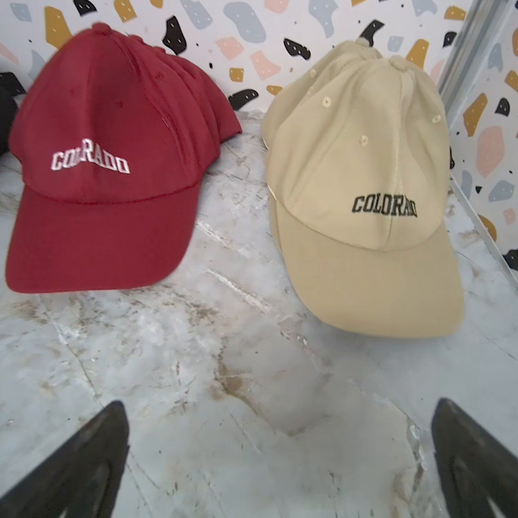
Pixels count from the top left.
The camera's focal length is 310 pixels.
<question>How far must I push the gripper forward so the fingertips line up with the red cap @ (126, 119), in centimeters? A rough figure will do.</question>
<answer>The red cap @ (126, 119) is 24 cm ahead.</answer>
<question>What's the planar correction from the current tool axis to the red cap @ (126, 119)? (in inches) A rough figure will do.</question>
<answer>The gripper should go 6 in to the left and 2 in up.</answer>
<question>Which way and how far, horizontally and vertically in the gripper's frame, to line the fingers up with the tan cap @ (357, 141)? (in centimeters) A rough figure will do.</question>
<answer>In the tool frame, pointing the fingers straight at the tan cap @ (357, 141) calls for a shift of 7 cm to the right and 4 cm up.</answer>
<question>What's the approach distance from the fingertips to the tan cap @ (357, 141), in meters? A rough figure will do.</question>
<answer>0.23 m in the pointing direction.</answer>
